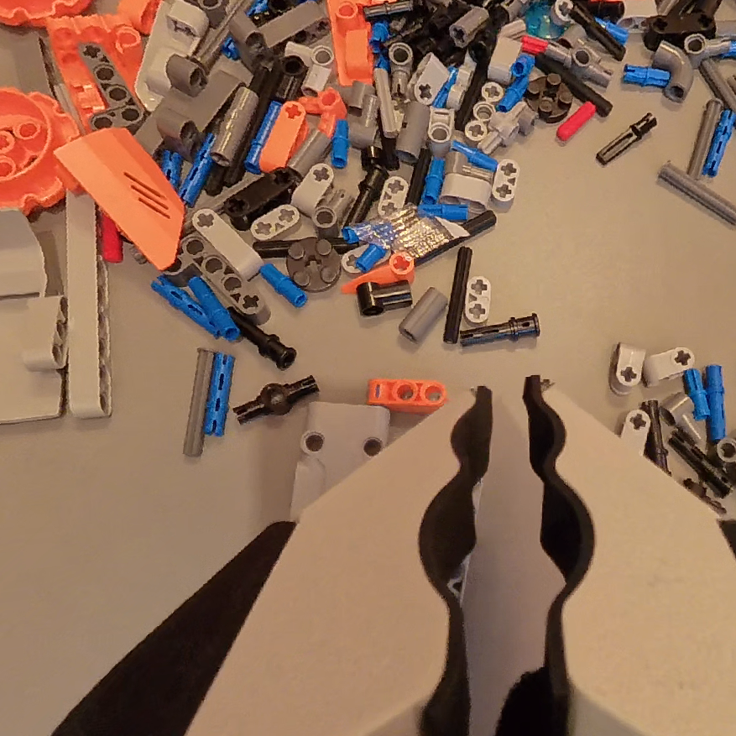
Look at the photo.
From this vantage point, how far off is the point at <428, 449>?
4 inches
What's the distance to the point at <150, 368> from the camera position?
8 inches
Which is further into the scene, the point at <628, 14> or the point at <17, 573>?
the point at <628, 14>
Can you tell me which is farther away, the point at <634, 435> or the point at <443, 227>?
the point at <443, 227>
